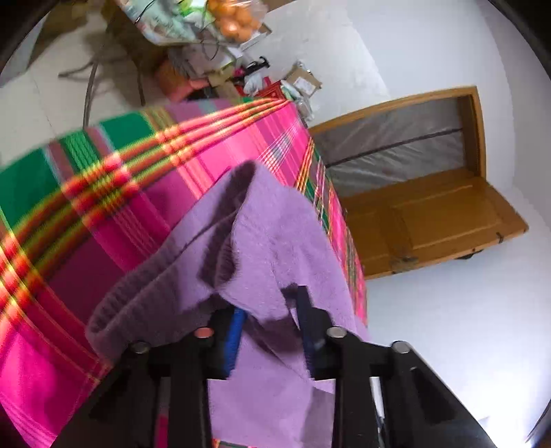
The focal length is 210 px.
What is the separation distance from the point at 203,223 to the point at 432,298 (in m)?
1.469

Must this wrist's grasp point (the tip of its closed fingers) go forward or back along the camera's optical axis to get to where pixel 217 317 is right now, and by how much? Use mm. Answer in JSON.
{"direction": "back", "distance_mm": 42}

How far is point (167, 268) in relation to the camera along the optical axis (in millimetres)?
101

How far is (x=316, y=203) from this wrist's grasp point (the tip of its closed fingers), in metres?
0.308

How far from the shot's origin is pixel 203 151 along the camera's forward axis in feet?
0.521

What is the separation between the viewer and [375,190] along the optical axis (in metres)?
1.870

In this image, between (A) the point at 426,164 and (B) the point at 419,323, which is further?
(A) the point at 426,164

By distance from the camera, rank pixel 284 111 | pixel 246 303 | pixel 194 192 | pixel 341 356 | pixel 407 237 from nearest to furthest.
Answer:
pixel 341 356, pixel 246 303, pixel 194 192, pixel 284 111, pixel 407 237

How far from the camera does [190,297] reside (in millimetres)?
101

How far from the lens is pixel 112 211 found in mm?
87

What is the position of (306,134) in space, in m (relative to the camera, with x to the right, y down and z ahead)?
(0.087, -0.273, 0.518)

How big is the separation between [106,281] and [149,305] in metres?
0.025

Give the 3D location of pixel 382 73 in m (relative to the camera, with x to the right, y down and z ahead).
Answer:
(0.729, -1.095, 0.977)

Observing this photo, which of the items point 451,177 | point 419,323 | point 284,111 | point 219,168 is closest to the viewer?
point 219,168

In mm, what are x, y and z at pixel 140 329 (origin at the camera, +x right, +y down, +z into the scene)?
(-62, 43, 78)

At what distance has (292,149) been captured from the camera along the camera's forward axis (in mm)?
366

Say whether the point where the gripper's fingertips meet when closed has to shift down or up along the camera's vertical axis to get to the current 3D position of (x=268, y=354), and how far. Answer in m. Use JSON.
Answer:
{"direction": "down", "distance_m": 0.053}

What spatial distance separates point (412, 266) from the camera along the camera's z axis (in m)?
1.056

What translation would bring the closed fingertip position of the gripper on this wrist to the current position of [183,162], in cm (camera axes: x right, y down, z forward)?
(-6.6, -8.9, 0.7)

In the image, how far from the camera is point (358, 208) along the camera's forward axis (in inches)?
69.92

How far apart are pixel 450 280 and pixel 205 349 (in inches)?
62.42

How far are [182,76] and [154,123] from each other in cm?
115.2

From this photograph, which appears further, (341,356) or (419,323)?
(419,323)

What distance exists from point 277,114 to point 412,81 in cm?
140.2

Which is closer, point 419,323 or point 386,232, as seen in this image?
point 419,323

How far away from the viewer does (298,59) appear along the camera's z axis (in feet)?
3.442

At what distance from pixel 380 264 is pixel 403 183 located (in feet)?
3.389
